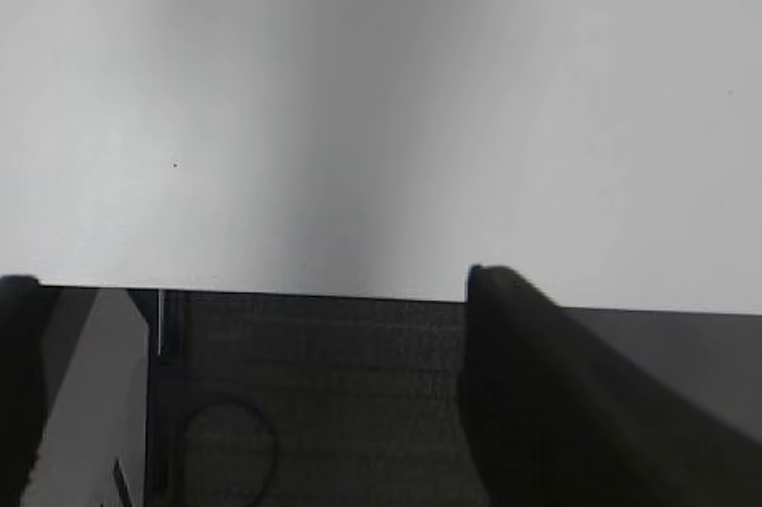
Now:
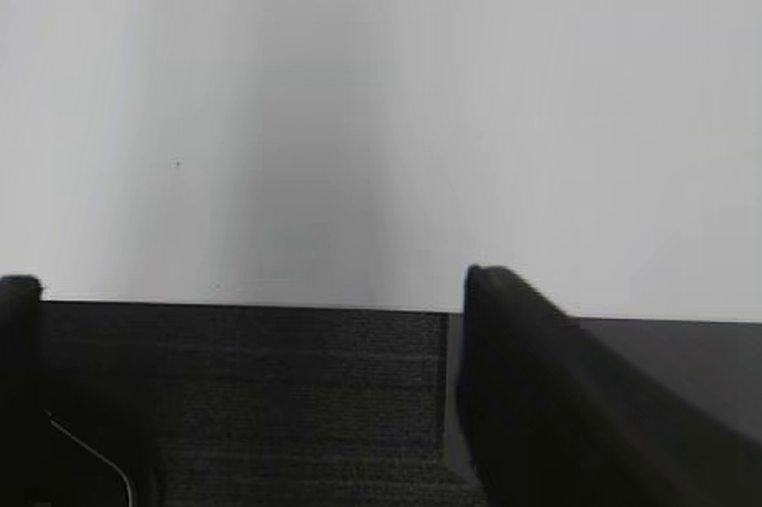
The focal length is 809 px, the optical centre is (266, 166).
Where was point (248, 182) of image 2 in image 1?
[254, 178]
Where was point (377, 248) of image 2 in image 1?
[381, 242]
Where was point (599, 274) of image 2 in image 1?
[601, 269]
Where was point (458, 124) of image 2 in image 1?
[477, 120]
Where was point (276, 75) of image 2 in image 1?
[286, 66]
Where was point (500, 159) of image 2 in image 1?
[516, 156]
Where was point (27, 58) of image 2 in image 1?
[22, 48]
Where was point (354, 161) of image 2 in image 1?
[364, 157]
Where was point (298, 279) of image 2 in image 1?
[301, 270]
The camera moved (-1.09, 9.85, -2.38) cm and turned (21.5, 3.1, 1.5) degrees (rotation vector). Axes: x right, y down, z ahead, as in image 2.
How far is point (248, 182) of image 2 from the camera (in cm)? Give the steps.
Match in image 1: (254, 178)
Lens distortion: small
With the camera's turn undone = (254, 178) rotated by (-21.5, -3.1, -1.5) degrees = (211, 500)
Parallax in y = 500 − 182 = 318 px
Pixels from centre = 500 − 166 = 334 px
Depth = (focal length × move down − pixels from centre × move ahead) / parallax = (809 × 9.85 − 334 × (-2.38)) / 318 = (7968.65 − (-794.92)) / 318 = 8763.57 / 318 = 27.6 cm
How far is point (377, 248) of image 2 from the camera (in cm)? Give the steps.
Match in image 1: (381, 242)
Lens distortion: small
With the camera's turn undone = (381, 242) rotated by (-21.5, -3.1, -1.5) degrees = (353, 571)
Parallax in y = 571 − 248 = 323 px
Pixels from centre = 571 − 166 = 405 px
Depth = (focal length × move down − pixels from centre × move ahead) / parallax = (809 × 9.85 − 405 × (-2.38)) / 323 = (7968.65 − (-963.9)) / 323 = 8932.55 / 323 = 27.7 cm
